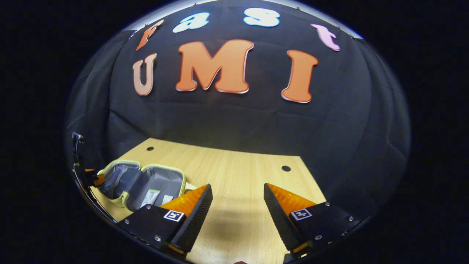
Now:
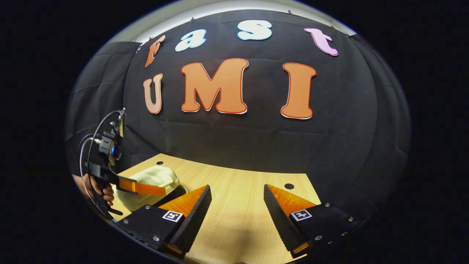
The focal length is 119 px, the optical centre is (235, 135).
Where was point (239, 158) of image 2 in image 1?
[235, 139]
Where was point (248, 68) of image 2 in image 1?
[253, 50]
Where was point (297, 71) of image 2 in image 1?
[300, 58]
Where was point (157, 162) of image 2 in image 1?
[147, 149]
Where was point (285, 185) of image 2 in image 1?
[281, 167]
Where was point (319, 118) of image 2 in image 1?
[316, 104]
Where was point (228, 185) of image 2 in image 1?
[225, 170]
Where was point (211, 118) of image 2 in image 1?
[209, 98]
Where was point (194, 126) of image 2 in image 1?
[189, 106]
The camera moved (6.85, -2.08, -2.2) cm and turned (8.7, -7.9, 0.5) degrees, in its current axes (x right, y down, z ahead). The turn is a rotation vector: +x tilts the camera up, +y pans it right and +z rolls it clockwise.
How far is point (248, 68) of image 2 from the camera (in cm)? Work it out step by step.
Same point in image 1: (253, 50)
Lens distortion: too large to triangulate
Estimated depth ≈ 44.3 cm
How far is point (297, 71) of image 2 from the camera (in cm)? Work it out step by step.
Same point in image 1: (300, 58)
Lens distortion: too large to triangulate
Estimated depth ≈ 39.3 cm
